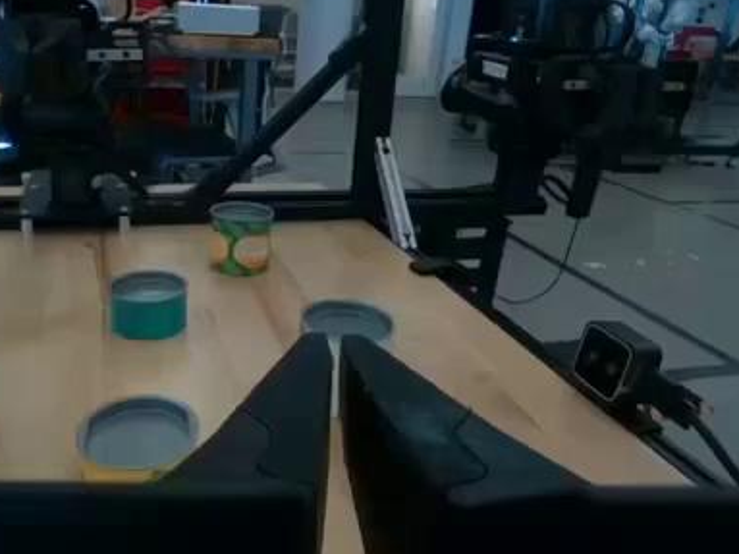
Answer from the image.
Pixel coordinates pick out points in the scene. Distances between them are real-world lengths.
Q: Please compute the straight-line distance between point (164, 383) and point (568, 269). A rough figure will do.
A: ~285 cm
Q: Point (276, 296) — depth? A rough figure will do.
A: ~56 cm
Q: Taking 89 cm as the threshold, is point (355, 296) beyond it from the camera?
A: no
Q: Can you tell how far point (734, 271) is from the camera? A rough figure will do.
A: ~325 cm
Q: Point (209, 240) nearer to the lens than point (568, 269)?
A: yes
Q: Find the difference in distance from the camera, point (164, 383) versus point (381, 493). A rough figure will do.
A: ~32 cm
